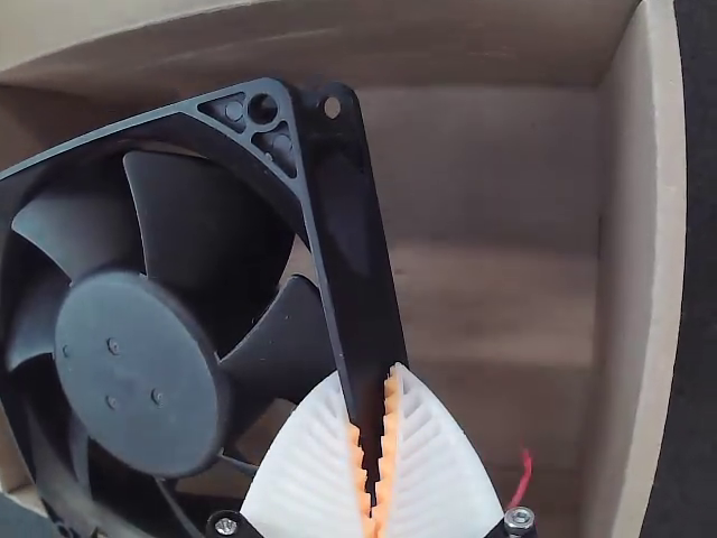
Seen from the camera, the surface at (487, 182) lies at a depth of 0.18 meters.
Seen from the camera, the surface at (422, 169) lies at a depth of 0.19 meters.
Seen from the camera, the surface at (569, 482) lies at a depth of 0.18 meters.
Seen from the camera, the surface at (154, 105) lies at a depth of 0.20 meters.
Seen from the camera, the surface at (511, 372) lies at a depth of 0.19 meters.
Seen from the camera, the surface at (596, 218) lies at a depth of 0.17 meters.
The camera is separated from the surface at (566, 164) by 0.17 meters.
